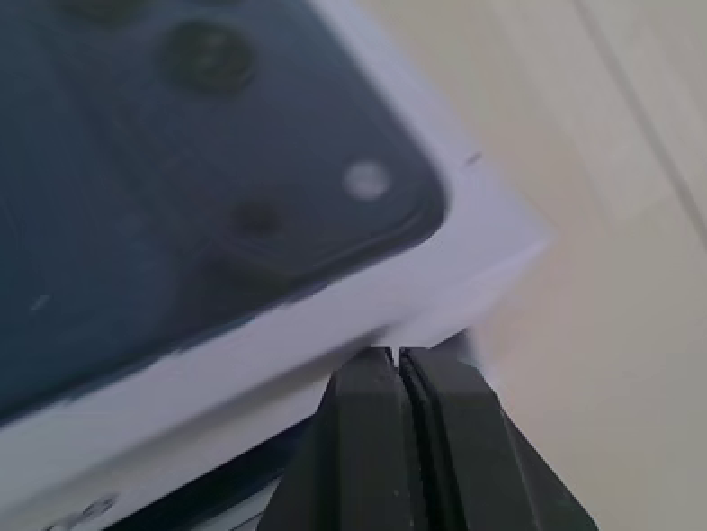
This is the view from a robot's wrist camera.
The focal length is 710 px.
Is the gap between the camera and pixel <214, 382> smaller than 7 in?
Yes

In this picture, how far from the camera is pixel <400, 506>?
Roughly 63 mm

